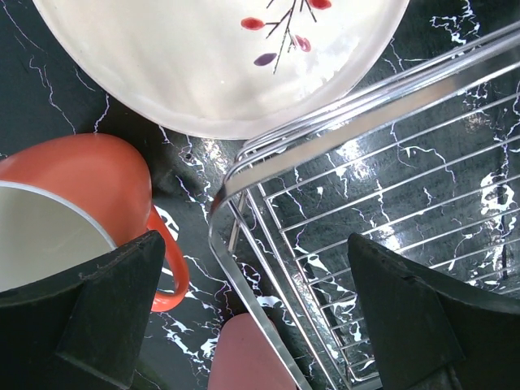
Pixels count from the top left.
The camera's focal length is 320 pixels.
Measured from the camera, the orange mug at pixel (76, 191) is 5.2 inches away.
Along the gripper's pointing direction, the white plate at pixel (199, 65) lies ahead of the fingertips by 4.0 inches.
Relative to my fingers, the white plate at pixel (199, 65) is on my left.
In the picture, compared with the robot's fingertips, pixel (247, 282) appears lower.
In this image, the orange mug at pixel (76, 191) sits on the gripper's left.
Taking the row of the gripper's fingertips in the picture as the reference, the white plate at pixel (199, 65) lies above it.
